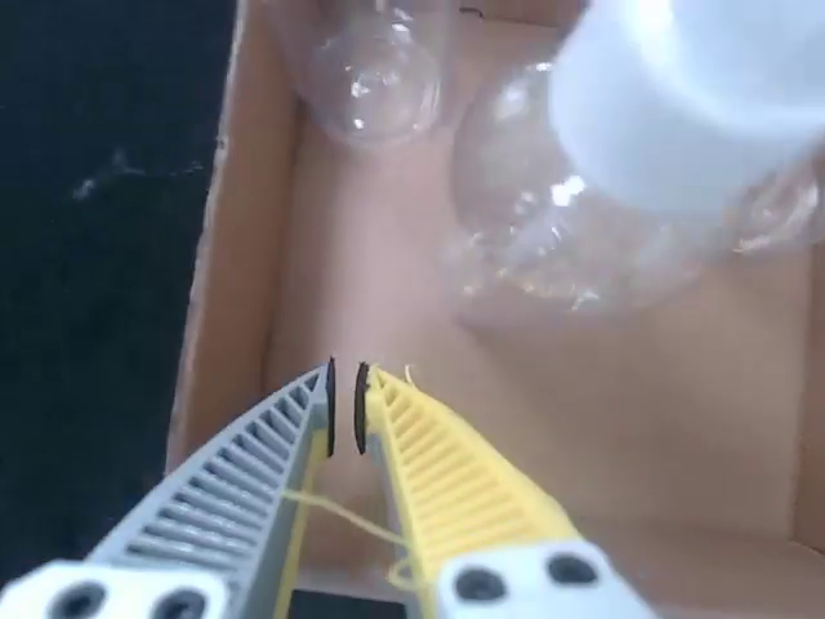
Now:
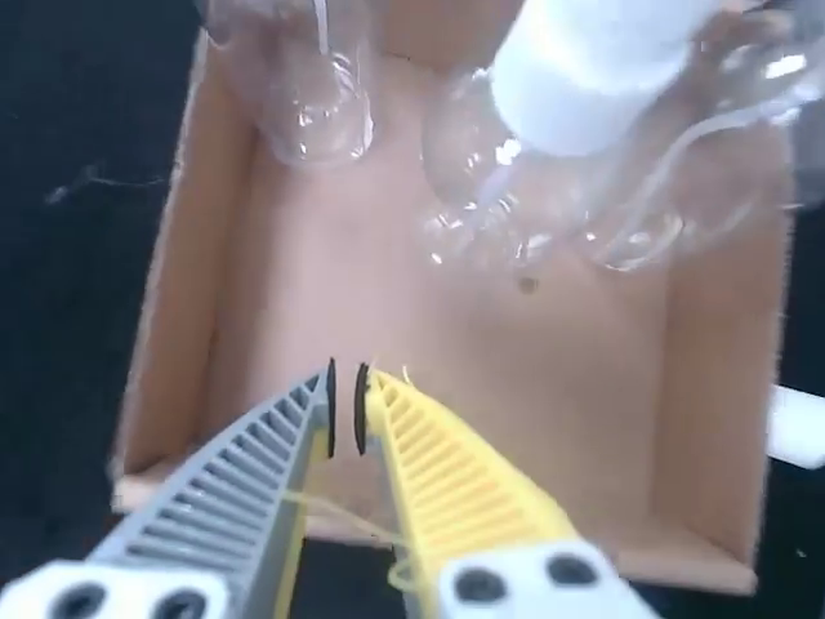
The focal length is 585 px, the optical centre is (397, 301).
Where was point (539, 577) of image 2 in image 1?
on the gripper
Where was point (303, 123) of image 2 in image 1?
[357, 93]
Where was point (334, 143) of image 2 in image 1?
[394, 118]
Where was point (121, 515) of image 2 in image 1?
hidden
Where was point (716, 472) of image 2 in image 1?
out of view
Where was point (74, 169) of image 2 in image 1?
[102, 158]
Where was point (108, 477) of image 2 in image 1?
hidden
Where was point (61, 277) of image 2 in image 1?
[92, 280]
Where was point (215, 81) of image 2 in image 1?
[261, 42]
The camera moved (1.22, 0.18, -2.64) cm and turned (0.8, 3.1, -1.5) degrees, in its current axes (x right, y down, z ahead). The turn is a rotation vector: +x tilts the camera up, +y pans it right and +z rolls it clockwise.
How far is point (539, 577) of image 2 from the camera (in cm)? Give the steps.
In image 1: it moves with the camera, so can't triangulate
Depth: about 7.4 cm
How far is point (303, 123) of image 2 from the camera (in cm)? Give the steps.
In image 1: (357, 93)
Lens distortion: small
Corrected for the turn = (357, 93) rotated by (-0.8, -3.1, 1.5) degrees = (331, 100)
Disparity in x = 331 - 303 = 28 px
Pixels from centre = 331 - 397 = -66 px
Depth = (focal length * move right - pixels from centre * move ahead) / disparity = (585 * 1.22 - (-66) * (-2.64)) / 28 = (713.7 - 174.24) / 28 = 539.46 / 28 = 19.3 cm
